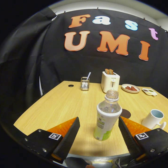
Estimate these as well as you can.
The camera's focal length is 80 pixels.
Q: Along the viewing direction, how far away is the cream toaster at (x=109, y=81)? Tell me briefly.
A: Approximately 54.3cm.
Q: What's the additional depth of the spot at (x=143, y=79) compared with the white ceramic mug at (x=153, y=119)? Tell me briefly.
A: That's about 60.4cm.
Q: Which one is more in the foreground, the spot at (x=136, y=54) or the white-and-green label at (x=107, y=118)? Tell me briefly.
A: The white-and-green label at (x=107, y=118) is nearer.
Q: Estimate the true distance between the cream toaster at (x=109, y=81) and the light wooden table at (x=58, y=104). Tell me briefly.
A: ~40.1cm
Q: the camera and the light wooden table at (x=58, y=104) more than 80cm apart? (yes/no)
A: no
